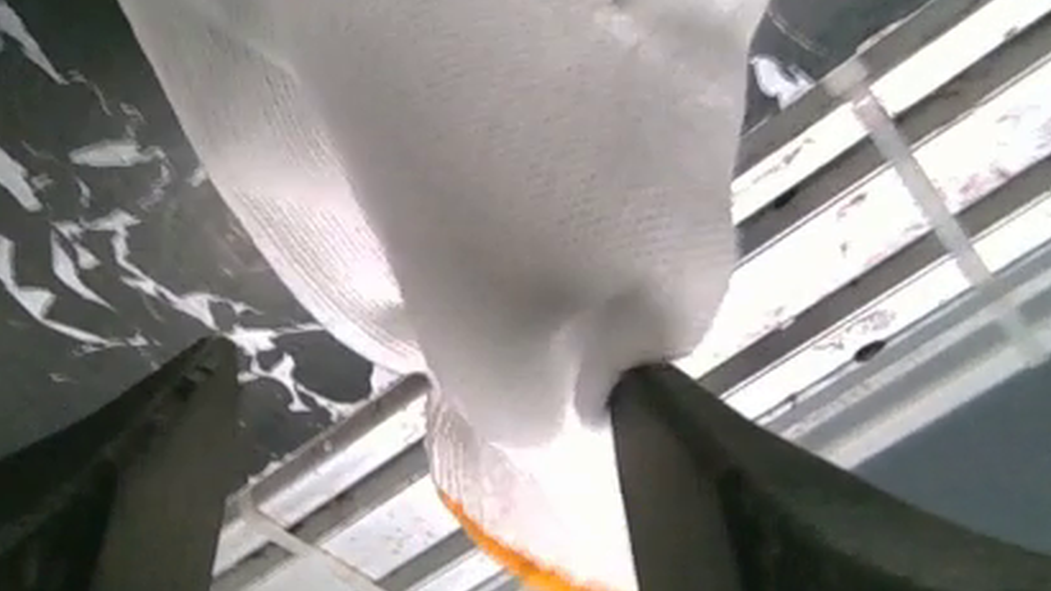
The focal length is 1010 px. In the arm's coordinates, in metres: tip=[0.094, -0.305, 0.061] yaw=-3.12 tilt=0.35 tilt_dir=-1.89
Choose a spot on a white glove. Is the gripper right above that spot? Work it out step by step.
White glove: at (466, 124)
Going straight down, the gripper lands at: (421, 351)
Gap right in the picture ≈ 0.007 m
Gap up in the picture ≈ 0.034 m
Picture right, in the arm's axes = (cos(yaw), sin(yaw)) = (cos(-3.12), sin(-3.12)) = (-1.000, -0.022)
Picture up, in the arm's axes = (-sin(yaw), cos(yaw)) = (0.022, -1.000)
Move = gap right × picture right + gap up × picture up = 0.007 × (-1.000, -0.022) + 0.034 × (0.022, -1.000) = (-0.006, -0.034) m
Goal = tip + move = (0.094, -0.305) + (-0.006, -0.034) = (0.088, -0.339) m
Length of the move = √((-0.006)² + (-0.034)²) = 0.035 m
Lined up (within 0.02 m)? 0.035 ≥ 0.02, so no
